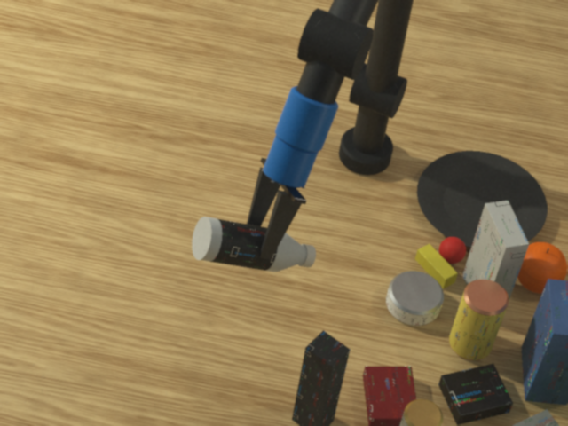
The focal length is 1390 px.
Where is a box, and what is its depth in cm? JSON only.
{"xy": [548, 348], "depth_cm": 193.9}
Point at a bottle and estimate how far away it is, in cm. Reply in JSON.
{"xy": [246, 246], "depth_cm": 176.9}
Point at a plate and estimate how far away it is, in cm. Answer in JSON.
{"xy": [475, 185], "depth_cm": 230.9}
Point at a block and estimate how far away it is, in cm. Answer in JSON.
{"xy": [436, 265], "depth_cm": 216.0}
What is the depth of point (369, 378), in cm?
200.9
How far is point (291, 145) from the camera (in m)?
1.726
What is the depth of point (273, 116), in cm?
237.3
